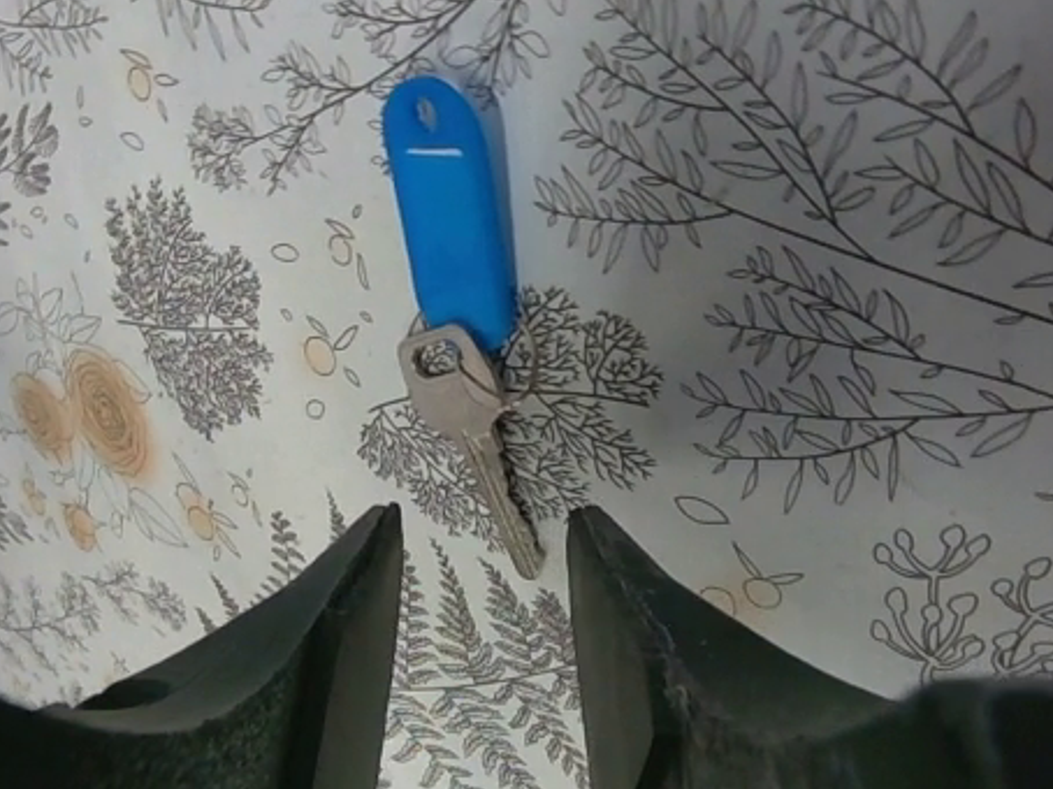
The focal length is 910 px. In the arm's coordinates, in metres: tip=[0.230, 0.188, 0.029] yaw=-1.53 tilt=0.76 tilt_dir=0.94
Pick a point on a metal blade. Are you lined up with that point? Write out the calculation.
Metal blade: pixel (483, 446)
Going straight down, the gripper lands at: (562, 474)
Gap right in the picture ≈ -0.015 m
Gap up in the picture ≈ 0.003 m
Picture right, in the arm's axes = (cos(yaw), sin(yaw)) = (cos(-1.53), sin(-1.53)) = (0.041, -0.999)
Picture up, in the arm's axes = (-sin(yaw), cos(yaw)) = (0.999, 0.041)
Move = gap right * picture right + gap up * picture up = -0.015 * (0.041, -0.999) + 0.003 * (0.999, 0.041) = (0.002, 0.015) m
New position = tip + move = (0.230, 0.188) + (0.002, 0.015) = (0.232, 0.203) m
Distance to move = sqrt(0.002^2 + 0.015^2) = 0.015 m
Lined up (within 0.02 m)? 0.015 < 0.02, so yes
